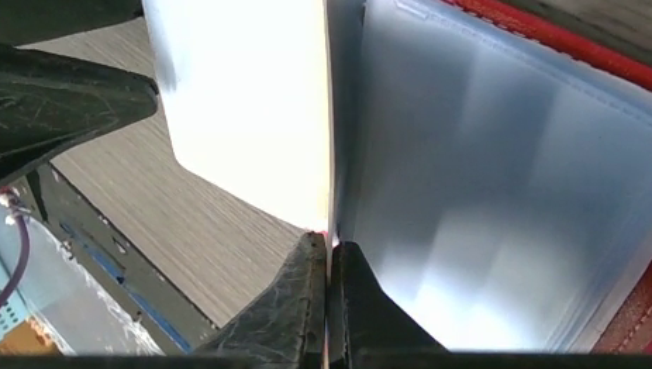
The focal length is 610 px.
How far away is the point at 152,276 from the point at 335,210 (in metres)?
0.245

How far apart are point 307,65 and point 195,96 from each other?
51 millimetres

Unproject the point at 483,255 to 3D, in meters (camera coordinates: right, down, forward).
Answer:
(0.034, 0.015, 0.132)

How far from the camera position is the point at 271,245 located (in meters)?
0.230

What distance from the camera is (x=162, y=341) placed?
41.4 cm

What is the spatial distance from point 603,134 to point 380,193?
0.057 meters

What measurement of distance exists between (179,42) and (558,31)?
4.15 inches

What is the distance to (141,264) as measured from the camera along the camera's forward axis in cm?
37.1

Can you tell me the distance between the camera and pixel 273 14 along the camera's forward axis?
0.141m

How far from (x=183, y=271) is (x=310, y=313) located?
239 millimetres

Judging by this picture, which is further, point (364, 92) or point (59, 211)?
point (59, 211)

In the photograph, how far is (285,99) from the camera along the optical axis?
0.155 metres

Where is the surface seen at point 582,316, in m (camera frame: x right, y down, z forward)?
(0.052, 0.027, 0.122)

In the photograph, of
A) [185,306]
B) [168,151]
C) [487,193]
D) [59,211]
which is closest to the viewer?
[487,193]

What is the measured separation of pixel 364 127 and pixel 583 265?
0.055 metres

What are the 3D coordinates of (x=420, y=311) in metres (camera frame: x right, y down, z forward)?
(0.025, 0.033, 0.158)

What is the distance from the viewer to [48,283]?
0.614 metres

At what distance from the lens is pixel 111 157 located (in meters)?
0.307

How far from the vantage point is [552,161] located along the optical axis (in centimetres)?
10.8

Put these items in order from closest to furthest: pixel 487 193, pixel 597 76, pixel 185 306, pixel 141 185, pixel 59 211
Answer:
pixel 597 76 → pixel 487 193 → pixel 141 185 → pixel 185 306 → pixel 59 211

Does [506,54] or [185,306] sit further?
[185,306]

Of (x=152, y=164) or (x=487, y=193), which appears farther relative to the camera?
(x=152, y=164)

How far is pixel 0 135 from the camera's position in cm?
16.9
